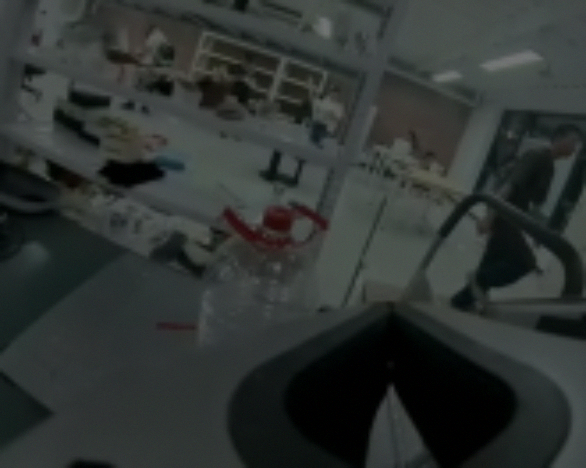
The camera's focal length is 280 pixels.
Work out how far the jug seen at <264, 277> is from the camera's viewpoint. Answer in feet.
1.7
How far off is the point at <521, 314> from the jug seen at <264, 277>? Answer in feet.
1.3
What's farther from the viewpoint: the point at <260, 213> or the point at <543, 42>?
point at <543, 42>
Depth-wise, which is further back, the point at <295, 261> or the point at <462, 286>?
point at <462, 286>
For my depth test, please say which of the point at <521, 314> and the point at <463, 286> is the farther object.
point at <463, 286>
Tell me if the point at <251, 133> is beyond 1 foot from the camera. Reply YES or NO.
YES
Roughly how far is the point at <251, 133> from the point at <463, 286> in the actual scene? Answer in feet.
7.9
